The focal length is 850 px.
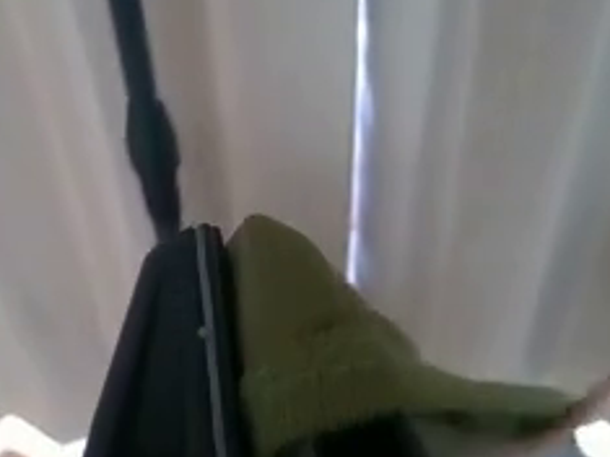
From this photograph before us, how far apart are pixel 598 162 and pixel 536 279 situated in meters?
0.17

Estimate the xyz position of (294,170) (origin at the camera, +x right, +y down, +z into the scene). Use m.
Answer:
(-0.012, -0.058, 0.887)

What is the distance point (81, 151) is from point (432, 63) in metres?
0.35

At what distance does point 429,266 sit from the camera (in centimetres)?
99.6

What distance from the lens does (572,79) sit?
31.88 inches

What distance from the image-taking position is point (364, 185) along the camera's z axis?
0.88m

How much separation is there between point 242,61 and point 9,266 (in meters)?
0.39

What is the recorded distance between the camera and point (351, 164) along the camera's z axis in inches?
33.96

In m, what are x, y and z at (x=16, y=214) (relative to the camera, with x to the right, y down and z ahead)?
(-0.322, -0.017, 0.921)

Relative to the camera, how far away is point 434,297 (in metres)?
1.04

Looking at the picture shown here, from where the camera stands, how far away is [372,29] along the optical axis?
745mm

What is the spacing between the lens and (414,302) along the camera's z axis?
1041 mm

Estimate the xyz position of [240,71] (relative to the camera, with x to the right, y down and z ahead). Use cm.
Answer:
(-6.3, -14.8, 82.0)

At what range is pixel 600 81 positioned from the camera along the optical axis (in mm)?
817

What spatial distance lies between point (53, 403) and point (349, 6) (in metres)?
0.75

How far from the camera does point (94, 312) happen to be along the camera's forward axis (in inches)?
43.08

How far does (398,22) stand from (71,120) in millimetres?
322
